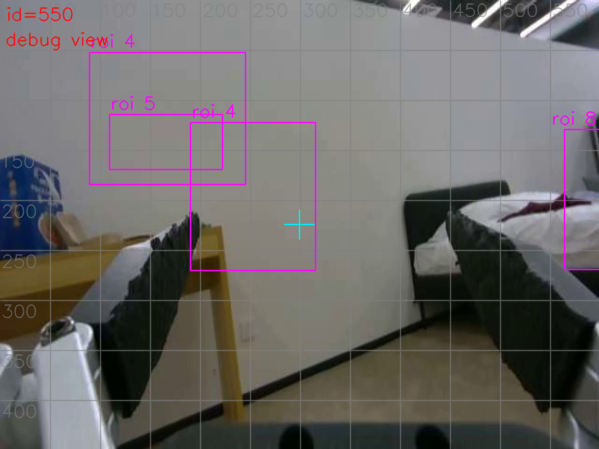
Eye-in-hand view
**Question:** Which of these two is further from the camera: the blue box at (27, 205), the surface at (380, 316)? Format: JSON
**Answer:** {"result": "surface at (380, 316)"}

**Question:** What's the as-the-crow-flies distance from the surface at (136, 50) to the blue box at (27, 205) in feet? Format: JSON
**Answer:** {"result_ft": 3.0}

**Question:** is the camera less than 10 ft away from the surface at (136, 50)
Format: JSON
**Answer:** {"result": true}

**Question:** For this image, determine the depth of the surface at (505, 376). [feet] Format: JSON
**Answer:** {"result_ft": 4.6}

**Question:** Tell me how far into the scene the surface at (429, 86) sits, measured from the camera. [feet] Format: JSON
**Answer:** {"result_ft": 8.8}

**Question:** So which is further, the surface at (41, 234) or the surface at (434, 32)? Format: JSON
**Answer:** {"result": "surface at (434, 32)"}

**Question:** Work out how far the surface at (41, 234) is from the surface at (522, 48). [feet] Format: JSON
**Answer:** {"result_ft": 14.2}

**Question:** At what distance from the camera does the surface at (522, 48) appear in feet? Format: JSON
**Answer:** {"result_ft": 10.9}

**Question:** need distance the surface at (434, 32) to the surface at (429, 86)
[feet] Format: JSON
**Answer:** {"result_ft": 1.5}

